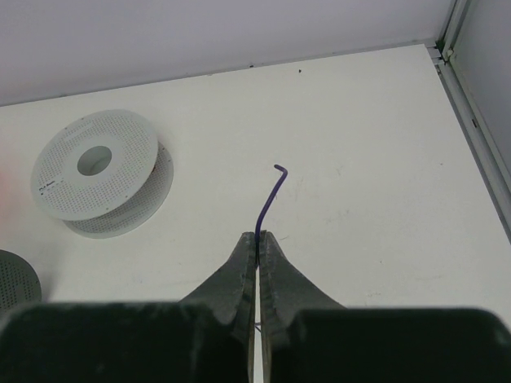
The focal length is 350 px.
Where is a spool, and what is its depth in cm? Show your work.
Pixel: (103, 169)
Opposite edges: (47, 213), (157, 140)
Size in the image = √((157 - 47)² + (213 - 140)²) = 132 px
Physical size ≈ 18.3 cm
Depth = focal length × physical size / size in the image = 350 × 18.3 / 132 = 48.5 cm
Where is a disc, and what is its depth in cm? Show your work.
Pixel: (122, 220)
Opposite edges: (87, 236), (172, 166)
Size in the image = √((172 - 87)² + (236 - 166)²) = 110 px
Physical size ≈ 16.9 cm
Depth = focal length × physical size / size in the image = 350 × 16.9 / 110 = 53.8 cm
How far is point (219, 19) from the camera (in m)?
0.605
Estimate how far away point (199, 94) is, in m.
0.660
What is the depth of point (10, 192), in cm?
60.5
